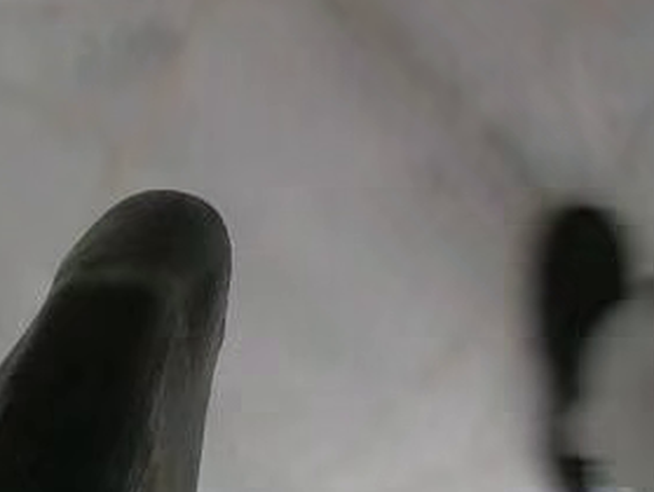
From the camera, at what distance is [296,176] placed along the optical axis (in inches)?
25.90

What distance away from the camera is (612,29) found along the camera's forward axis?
0.617 meters

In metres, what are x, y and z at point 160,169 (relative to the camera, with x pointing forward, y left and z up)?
(0.670, 0.116, 0.054)

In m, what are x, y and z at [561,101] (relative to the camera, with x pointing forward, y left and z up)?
(0.628, -0.157, 0.097)

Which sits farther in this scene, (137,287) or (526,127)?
(526,127)

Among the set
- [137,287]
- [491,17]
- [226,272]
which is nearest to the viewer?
[137,287]

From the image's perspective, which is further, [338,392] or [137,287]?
[338,392]

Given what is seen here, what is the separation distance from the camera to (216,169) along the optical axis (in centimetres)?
66.5

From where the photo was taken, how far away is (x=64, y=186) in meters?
0.680

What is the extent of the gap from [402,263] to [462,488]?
6.31 inches

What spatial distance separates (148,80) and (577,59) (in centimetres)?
29.5

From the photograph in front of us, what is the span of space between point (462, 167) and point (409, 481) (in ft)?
0.723

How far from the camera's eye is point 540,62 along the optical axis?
0.626 metres

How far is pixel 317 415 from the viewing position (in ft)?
2.224

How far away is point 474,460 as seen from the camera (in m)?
0.666

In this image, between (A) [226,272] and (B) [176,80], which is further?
(B) [176,80]

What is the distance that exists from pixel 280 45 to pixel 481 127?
5.87 inches

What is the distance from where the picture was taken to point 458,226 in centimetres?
64.8

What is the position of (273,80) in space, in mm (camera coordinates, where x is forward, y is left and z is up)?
(652, 37, 114)

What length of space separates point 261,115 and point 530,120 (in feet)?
0.604

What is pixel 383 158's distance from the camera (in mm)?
648

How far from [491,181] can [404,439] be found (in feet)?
0.616

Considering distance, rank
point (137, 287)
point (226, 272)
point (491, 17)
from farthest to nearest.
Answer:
point (491, 17) > point (226, 272) > point (137, 287)
